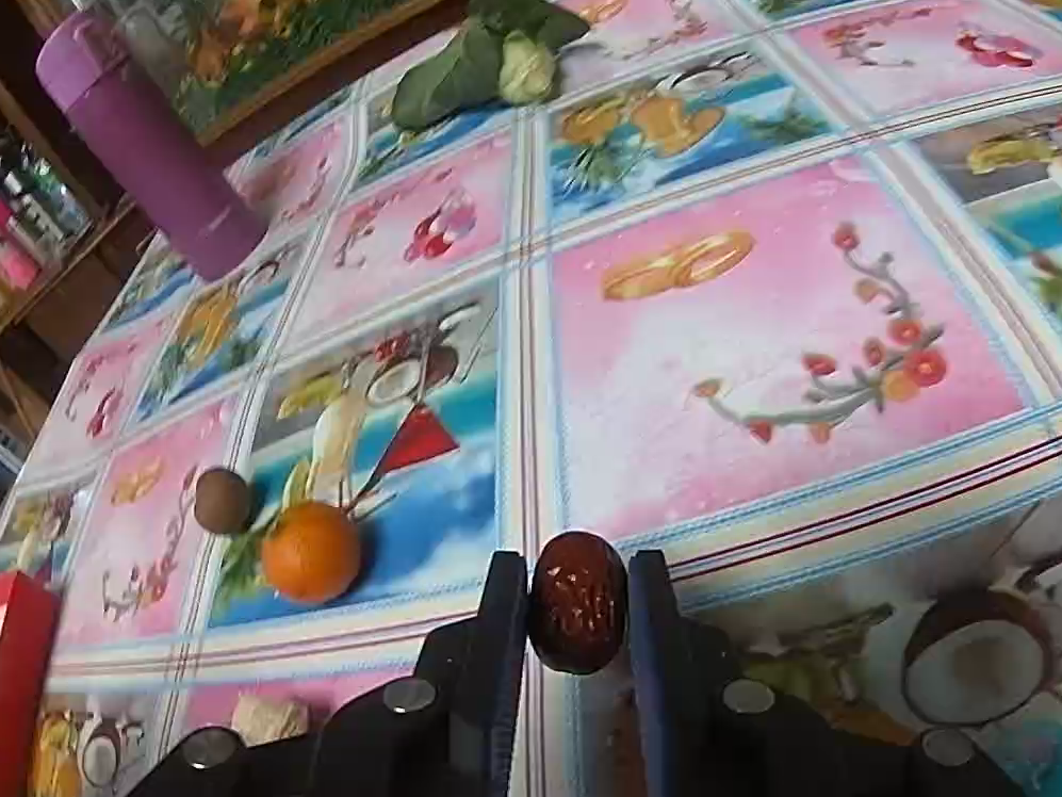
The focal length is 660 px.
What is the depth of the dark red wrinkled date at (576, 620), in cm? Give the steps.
Real size ≈ 2.7 cm
Endpoints: (573, 675), (583, 532)
Size in the image = √((583 − 573)² + (675 − 532)²) = 143 px
Depth = focal length × real size / size in the image = 660 × 2.7 / 143 = 12.5 cm
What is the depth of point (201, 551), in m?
0.233
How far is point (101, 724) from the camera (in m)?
0.194
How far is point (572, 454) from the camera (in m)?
0.185
